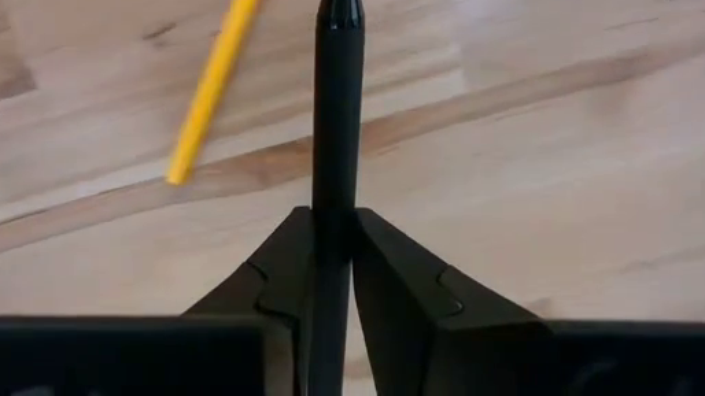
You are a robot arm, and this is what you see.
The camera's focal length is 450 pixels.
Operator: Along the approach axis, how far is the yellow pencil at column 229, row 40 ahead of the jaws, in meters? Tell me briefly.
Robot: 0.063 metres ahead.
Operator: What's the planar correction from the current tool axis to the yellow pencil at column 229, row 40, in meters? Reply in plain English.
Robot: 0.035 metres to the left and 0.039 metres up, then it's aligned.
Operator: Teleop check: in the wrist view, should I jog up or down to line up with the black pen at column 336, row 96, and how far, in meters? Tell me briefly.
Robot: Around 0.035 metres up, I think.
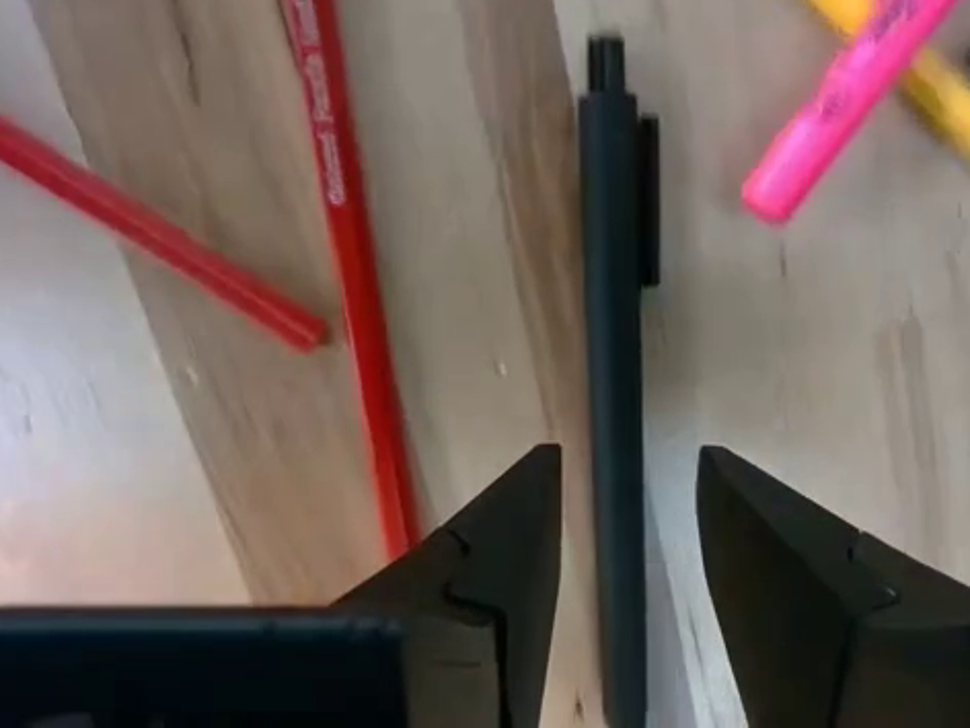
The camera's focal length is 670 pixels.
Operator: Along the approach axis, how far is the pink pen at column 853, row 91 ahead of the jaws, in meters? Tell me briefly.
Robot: 0.017 metres ahead.
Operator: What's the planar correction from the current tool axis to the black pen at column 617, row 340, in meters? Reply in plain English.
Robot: 0.003 metres to the left and 0.018 metres up, then it's aligned.
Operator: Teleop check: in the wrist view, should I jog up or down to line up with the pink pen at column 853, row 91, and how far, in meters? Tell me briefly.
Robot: Around 0.060 metres up, I think.
